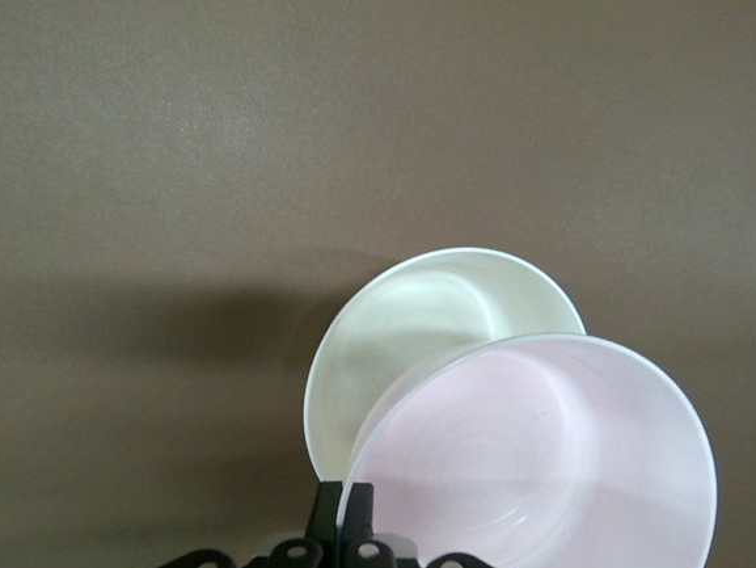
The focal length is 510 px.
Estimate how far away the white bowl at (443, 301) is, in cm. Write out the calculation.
Actual size ≈ 11.3 cm
Edge pixels: (304, 412), (537, 269)
Size in the image = sqrt((537 - 304)^2 + (412 - 269)^2) = 273 px
Distance from the camera = focal length * actual size / size in the image = 510 * 11.3 / 273 = 21.1 cm
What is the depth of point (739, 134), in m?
0.257
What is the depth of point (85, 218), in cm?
19.2
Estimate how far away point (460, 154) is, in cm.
22.4
